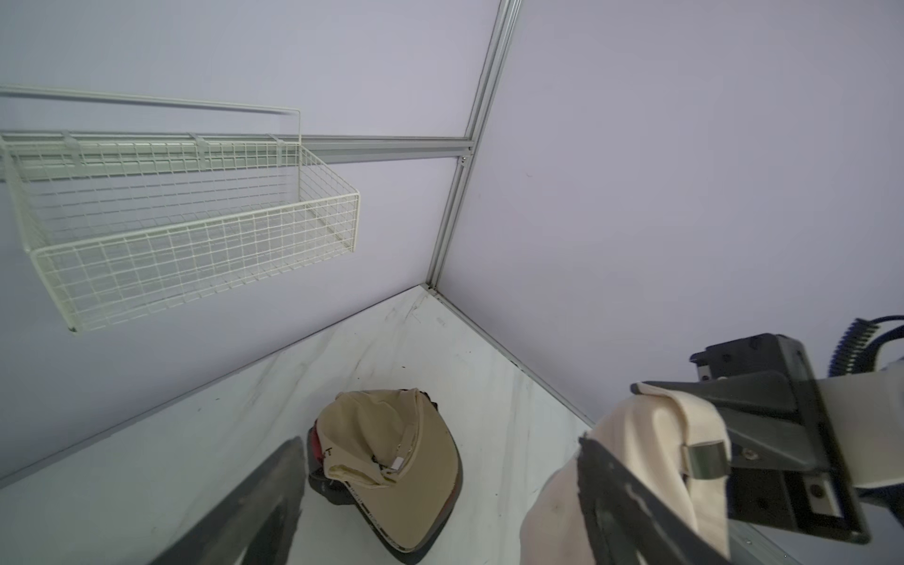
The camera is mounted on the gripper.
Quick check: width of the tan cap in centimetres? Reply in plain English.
I'd estimate 22.6 centimeters.
